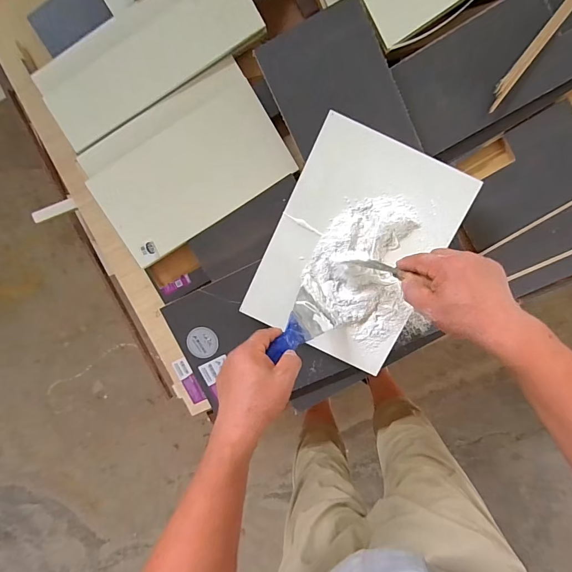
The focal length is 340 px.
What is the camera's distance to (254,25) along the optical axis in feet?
1.968

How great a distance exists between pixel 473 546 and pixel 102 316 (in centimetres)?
116.2

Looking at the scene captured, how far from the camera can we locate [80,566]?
1300 millimetres

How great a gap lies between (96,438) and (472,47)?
4.926 feet

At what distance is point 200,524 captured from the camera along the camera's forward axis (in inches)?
12.51

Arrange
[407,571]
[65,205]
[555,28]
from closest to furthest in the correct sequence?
[407,571] → [555,28] → [65,205]

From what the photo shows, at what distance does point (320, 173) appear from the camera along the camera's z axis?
0.558 m

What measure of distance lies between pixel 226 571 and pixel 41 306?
44.77 inches

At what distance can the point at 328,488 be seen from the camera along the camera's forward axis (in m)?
0.673

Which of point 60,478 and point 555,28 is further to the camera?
point 60,478

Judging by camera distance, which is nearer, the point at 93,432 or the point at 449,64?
the point at 449,64

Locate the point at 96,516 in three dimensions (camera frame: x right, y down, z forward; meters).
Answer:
(-0.694, 0.843, 1.259)

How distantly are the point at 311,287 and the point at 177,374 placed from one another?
35.9 centimetres

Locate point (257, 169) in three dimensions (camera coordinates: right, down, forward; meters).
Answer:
(-0.052, -0.211, 0.624)

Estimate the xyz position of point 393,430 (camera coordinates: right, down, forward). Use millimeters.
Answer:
(247, 332, 790)

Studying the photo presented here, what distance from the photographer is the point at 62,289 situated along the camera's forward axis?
1160 millimetres

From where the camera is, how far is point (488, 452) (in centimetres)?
119.5

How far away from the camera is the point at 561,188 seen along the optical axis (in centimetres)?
60.7

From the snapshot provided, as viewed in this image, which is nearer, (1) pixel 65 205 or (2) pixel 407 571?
(2) pixel 407 571

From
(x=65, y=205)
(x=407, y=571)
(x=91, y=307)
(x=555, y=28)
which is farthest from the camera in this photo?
(x=91, y=307)

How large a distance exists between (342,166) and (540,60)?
0.361m

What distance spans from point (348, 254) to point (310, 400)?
1.013ft

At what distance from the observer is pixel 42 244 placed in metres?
1.146
